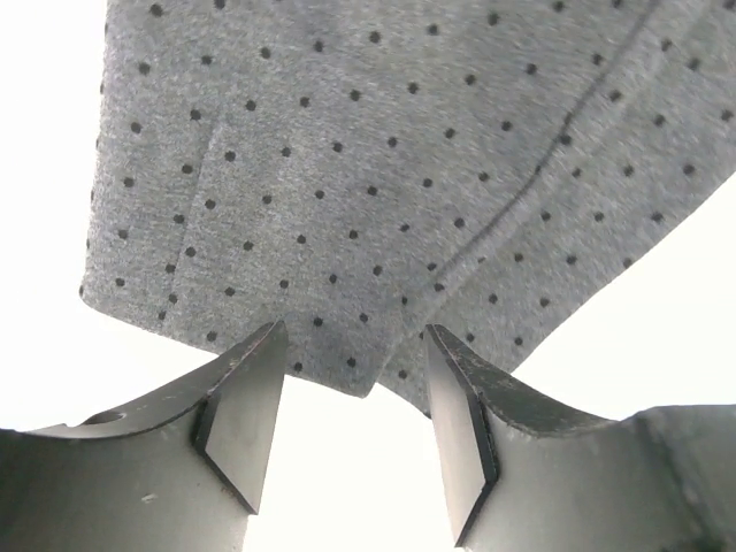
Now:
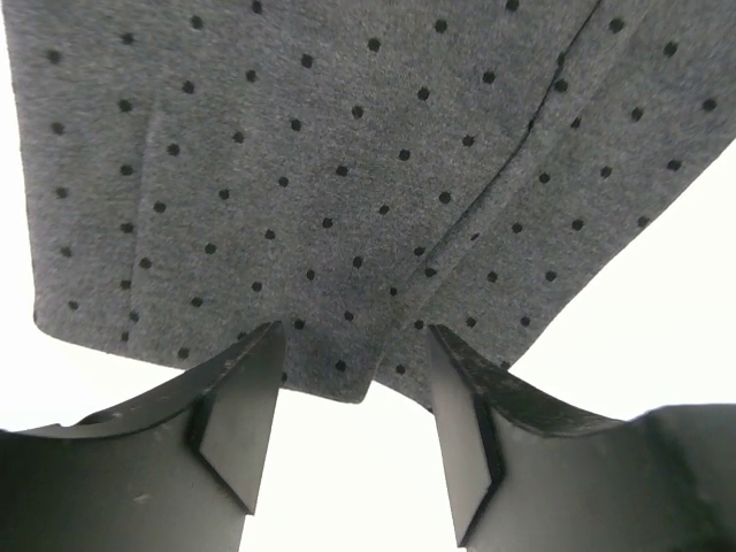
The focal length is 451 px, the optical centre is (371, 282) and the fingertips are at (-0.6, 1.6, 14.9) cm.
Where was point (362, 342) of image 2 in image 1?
[373, 342]
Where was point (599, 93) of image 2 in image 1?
[598, 150]
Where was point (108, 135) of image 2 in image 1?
[177, 137]
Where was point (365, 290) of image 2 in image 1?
[381, 295]
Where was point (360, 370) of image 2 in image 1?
[368, 368]
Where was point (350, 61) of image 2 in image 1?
[391, 99]
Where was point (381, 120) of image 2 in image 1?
[411, 151]
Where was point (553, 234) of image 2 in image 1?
[550, 265]
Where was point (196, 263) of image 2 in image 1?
[234, 257]
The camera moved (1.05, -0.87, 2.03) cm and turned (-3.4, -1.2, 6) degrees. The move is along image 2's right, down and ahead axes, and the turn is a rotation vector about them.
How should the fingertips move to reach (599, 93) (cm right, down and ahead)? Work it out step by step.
Match in image 1: (598, 150)
Lens distortion: small
With the camera's turn undone = (598, 150) rotated by (3.4, 1.2, -6) degrees = (598, 94)
Parallax in x = 598 - 599 = -1 px, too small to triangulate
Estimated depth ~ 15.4 cm
Right of the camera = (x - centre x) * depth / focal length = (599 - 371) * 15.4 / 451 = 7.8 cm
Down from the camera = (y - centre y) * depth / focal length = (93 - 282) * 15.4 / 451 = -6.5 cm
Offset = (right, down, depth) - fingertips = (7.8, -6.5, 15.4) - (-0.6, 1.6, 14.9) = (8.4, -8.1, 0.5) cm
Between the fingers? no
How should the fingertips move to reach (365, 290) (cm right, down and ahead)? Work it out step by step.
Match in image 1: (381, 295)
Lens distortion: small
With the camera's turn undone = (381, 295) rotated by (3.4, 1.2, -6) degrees = (390, 267)
Parallax in x = 390 - 365 = 25 px
Pixels from centre = 390 - 371 = 19 px
Depth = (focal length * move right - pixels from centre * move ahead) / parallax = (451 * 1.05 - 19 * 2.03) / 25 = (473.55 - 38.57) / 25 = 434.98 / 25 = 17.4 cm
Right of the camera = (x - centre x) * depth / focal length = (365 - 371) * 17.4 / 451 = -0.2 cm
Down from the camera = (y - centre y) * depth / focal length = (290 - 282) * 17.4 / 451 = 0.3 cm
Offset = (right, down, depth) - fingertips = (-0.2, 0.3, 17.4) - (-0.6, 1.6, 14.9) = (0.4, -1.3, 2.5) cm
Between the fingers? no
